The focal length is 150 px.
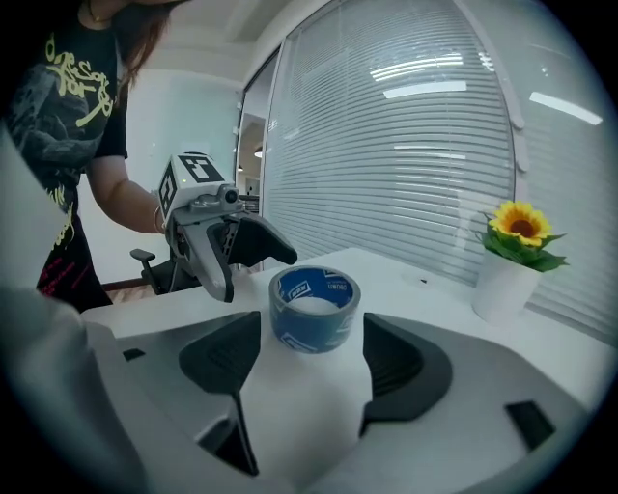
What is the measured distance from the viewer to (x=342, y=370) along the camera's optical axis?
0.308 feet

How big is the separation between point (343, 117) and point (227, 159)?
148.2cm

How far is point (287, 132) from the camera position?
652mm

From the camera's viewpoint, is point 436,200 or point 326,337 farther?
point 436,200

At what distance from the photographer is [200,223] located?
0.449 feet

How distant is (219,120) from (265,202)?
1334mm

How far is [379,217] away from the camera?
1.310ft

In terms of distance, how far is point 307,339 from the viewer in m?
0.11

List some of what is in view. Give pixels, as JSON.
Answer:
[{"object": "sunflower pot", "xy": [510, 265]}]

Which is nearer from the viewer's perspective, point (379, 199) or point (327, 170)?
point (379, 199)

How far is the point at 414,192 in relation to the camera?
315 mm

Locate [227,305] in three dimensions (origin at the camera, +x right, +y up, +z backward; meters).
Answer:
(-0.098, -0.073, -0.151)

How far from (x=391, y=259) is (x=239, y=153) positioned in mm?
1863

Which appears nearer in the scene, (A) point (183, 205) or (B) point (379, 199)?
(A) point (183, 205)

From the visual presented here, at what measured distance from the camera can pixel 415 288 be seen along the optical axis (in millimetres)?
214

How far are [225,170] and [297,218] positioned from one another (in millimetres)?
1332

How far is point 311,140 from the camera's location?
545 millimetres

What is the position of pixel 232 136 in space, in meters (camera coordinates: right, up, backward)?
(-0.881, 1.211, -1.305)
